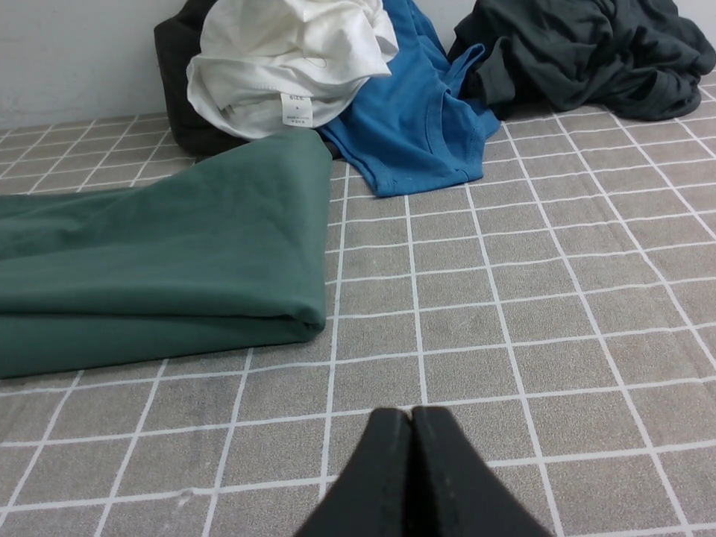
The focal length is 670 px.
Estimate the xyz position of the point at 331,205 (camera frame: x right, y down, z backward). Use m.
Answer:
(-0.021, -0.050, -0.542)

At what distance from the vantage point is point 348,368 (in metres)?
0.370

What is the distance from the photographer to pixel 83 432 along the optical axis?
353mm

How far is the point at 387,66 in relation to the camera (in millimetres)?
619

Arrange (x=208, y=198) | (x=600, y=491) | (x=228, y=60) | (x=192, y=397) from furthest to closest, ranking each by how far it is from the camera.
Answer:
(x=228, y=60)
(x=208, y=198)
(x=192, y=397)
(x=600, y=491)

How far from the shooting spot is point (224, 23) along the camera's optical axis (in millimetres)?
605

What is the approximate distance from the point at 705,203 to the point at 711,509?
267 mm

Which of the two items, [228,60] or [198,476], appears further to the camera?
[228,60]

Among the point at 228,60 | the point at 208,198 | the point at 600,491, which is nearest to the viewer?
the point at 600,491

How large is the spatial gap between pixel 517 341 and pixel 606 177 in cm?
21.2

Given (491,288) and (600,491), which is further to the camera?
(491,288)

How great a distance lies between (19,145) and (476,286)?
561mm

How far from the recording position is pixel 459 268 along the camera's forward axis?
1.440ft

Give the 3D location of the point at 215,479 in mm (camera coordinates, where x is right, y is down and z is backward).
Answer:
(-66, 98, -316)

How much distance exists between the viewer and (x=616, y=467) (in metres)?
0.292

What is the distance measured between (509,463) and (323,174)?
28.3cm

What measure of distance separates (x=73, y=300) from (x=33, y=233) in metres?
0.138

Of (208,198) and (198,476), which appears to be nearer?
(198,476)

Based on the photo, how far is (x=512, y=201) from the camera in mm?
508

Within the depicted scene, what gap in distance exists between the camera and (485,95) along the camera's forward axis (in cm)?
60.9

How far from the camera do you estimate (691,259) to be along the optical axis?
414 mm

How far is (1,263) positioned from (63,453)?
16.5cm

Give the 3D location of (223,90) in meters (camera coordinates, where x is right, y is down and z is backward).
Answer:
(-0.116, -0.154, -0.597)
